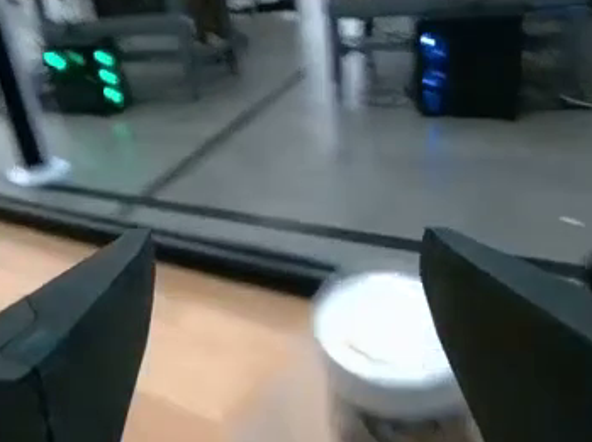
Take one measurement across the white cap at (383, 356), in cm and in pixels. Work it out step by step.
Actual size ≈ 4.9 cm
Edges: (354, 274), (406, 419)
Size in the image = √((406 − 354)² + (419 − 274)²) = 154 px
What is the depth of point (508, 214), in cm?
208.8
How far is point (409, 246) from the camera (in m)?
1.989
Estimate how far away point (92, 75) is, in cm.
392.8
